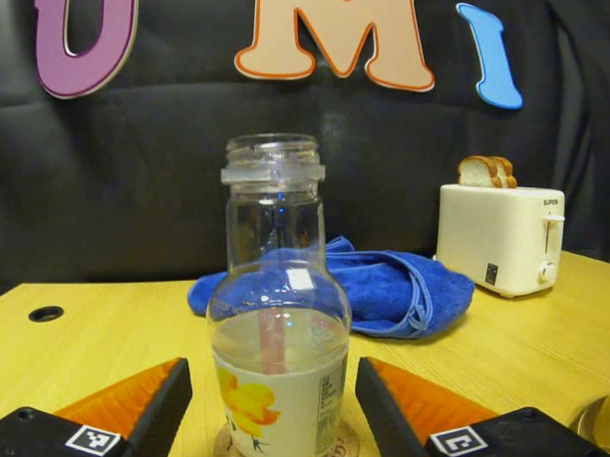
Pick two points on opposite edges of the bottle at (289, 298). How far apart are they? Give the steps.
True span ≈ 4.9 cm
Opposite edges: (208, 313), (342, 289)
Span in pixels = √((342 - 208)² + (313 - 289)²) = 136 px
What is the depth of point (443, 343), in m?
0.251
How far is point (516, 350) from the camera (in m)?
0.212
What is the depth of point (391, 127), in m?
0.440
